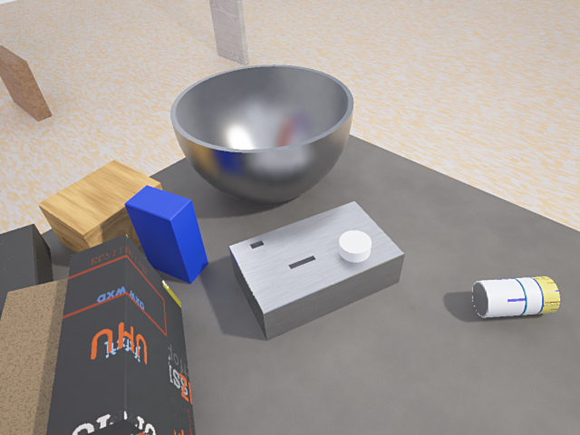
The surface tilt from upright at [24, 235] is 90 deg.
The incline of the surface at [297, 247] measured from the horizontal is 0 deg.
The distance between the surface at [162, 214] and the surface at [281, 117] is 223 millimetres.
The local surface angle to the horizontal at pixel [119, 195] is 0 deg.
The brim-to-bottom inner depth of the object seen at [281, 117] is 82 millimetres.
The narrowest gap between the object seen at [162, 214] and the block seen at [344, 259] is 26 millimetres.
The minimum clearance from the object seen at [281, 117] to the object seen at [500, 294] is 151 millimetres.
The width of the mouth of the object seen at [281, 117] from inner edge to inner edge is 159 millimetres.
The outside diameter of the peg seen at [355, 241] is 23 millimetres.
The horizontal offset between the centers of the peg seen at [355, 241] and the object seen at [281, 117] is 160 millimetres.
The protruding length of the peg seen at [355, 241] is 10 millimetres.
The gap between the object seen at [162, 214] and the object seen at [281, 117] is 47 millimetres.
